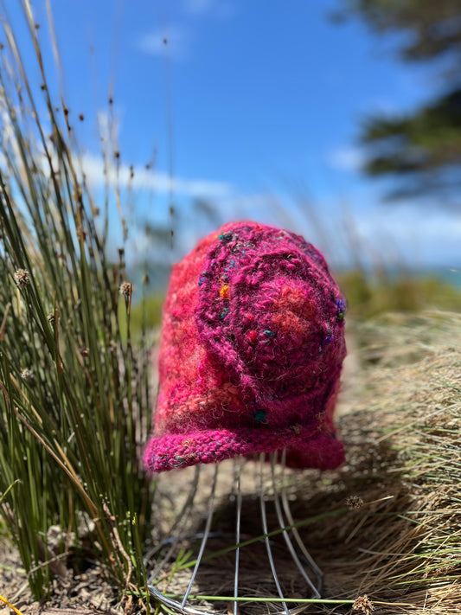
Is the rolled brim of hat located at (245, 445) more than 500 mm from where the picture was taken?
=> yep
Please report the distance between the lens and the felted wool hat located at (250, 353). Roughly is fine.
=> 710 mm
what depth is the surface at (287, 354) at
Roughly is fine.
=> 713 mm
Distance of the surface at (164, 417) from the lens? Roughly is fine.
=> 753 mm
